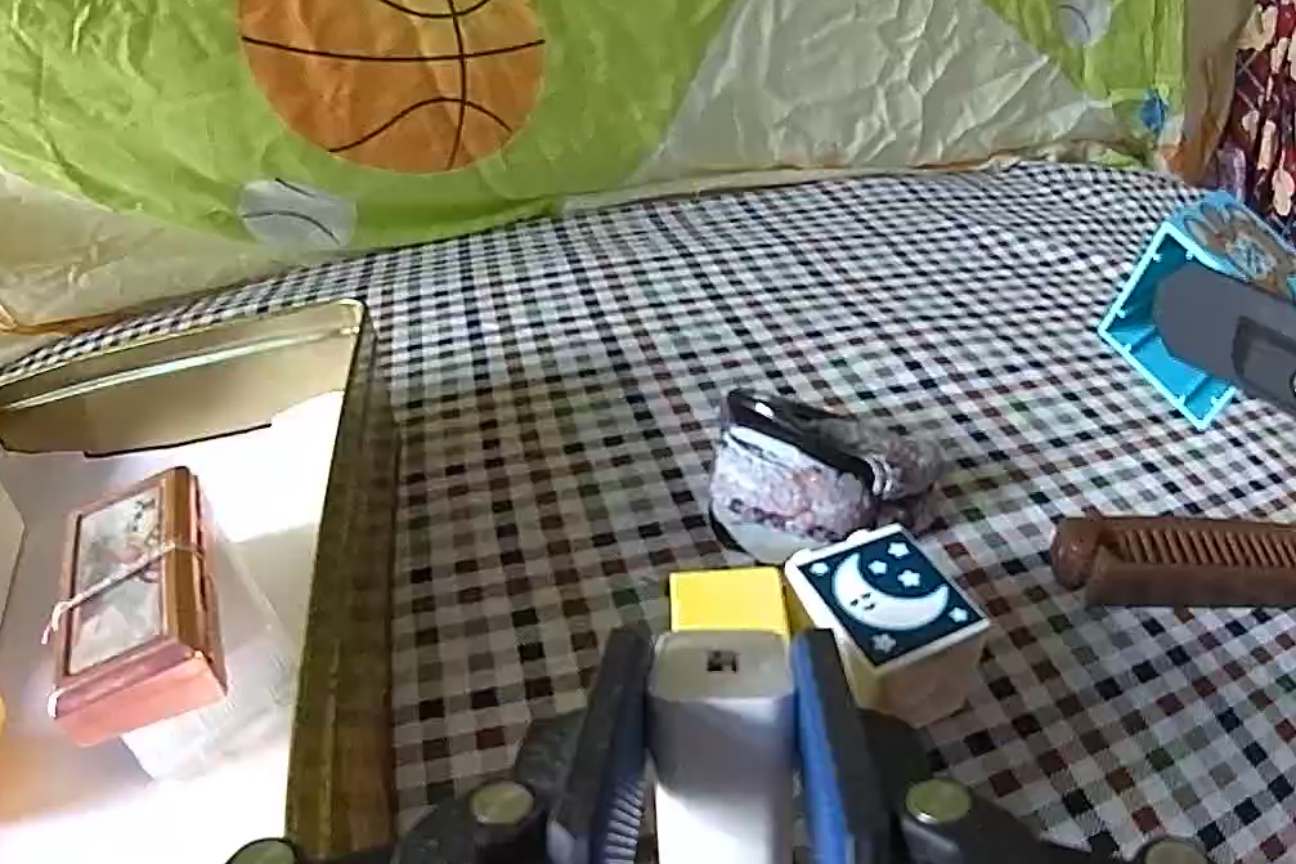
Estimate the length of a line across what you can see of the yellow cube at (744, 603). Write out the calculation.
Physical size ≈ 2.6 cm
Opposite edges: (668, 603), (788, 603)
Size in pixels = 788 - 668 = 120 px
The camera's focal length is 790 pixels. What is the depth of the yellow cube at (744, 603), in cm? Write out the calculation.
Distance from the camera = focal length × physical size / size in pixels = 790 × 2.6 / 120 = 17.1 cm
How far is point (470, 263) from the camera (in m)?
0.40
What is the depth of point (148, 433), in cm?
25.1
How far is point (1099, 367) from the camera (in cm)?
31.5
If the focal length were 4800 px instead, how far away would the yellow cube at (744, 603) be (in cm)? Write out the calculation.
Distance from the camera = focal length × physical size / size in pixels = 4800 × 2.6 / 120 = 104.0 cm
